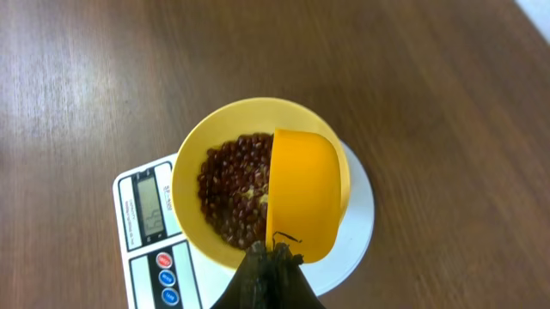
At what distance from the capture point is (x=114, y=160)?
285mm

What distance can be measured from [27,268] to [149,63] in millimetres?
236

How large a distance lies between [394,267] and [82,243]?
11.23 inches

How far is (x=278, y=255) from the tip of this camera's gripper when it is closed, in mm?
15

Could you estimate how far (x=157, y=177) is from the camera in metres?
0.26

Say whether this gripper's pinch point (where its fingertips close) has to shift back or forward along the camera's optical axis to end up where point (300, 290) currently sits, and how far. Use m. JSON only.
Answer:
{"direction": "back", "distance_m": 0.033}

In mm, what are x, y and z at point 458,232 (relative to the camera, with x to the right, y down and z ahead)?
(166, 70, 246)

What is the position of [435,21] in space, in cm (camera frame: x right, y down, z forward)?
(19.0, -15.5, 32.3)

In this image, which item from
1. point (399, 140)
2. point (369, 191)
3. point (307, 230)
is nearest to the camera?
point (307, 230)

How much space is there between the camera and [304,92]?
0.30 m

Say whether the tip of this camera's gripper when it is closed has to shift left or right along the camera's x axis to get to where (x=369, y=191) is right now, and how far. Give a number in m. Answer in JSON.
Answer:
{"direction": "right", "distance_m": 0.078}

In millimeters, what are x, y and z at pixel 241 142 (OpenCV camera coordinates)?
(-26, -10, 230)

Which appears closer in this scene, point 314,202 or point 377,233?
point 314,202

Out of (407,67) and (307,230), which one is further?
(407,67)

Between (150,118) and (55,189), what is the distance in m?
0.12

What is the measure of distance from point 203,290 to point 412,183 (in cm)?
20.8

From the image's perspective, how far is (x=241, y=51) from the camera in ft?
1.05

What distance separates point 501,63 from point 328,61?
0.19 metres

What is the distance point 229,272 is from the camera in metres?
0.22

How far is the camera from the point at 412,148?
274 mm

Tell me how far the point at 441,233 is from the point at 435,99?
137 millimetres

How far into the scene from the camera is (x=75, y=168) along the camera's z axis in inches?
11.19

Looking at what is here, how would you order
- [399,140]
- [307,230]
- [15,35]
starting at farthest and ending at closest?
[15,35], [399,140], [307,230]

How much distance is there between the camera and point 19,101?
315 millimetres

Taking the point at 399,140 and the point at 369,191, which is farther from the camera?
the point at 399,140

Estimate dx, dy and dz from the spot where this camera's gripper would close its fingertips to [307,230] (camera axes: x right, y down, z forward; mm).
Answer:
(14, -5, 13)

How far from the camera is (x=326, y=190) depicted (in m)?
0.11
